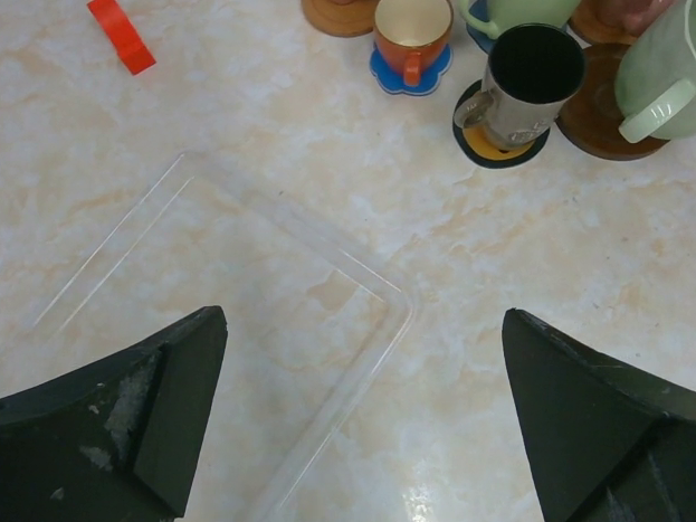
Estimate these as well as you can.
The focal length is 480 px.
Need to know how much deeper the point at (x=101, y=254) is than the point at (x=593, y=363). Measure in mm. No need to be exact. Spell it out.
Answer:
Three hundred eleven millimetres
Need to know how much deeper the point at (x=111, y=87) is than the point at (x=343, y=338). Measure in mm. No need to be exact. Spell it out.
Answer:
Seventy-nine millimetres
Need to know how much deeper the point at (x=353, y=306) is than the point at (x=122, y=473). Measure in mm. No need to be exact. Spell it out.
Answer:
Two hundred ninety-two millimetres
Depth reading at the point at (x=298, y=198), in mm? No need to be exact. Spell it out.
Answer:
Four hundred nine millimetres
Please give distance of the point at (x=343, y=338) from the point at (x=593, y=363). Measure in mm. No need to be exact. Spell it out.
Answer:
Two hundred eighty-six millimetres
